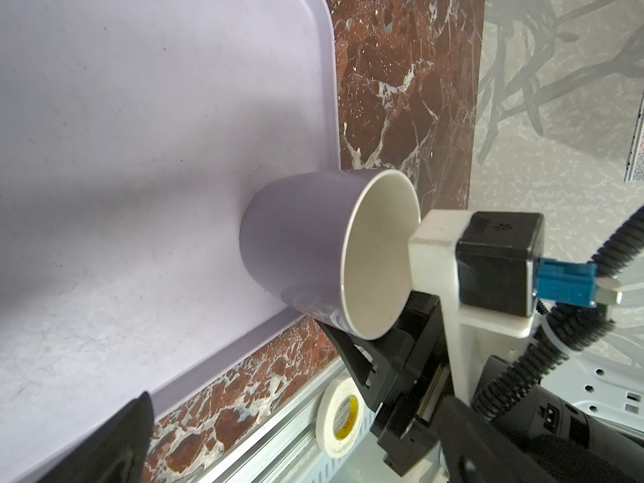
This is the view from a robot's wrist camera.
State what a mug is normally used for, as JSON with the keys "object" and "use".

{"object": "mug", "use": "holding drinks"}

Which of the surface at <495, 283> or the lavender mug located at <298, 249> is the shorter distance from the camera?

the surface at <495, 283>

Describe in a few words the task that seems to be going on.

A robot gripper handling a mug

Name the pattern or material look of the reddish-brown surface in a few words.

Marble with white veins

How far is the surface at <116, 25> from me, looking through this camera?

roughly 5.0 inches

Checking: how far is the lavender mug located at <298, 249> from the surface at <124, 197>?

roughly 3.5 inches

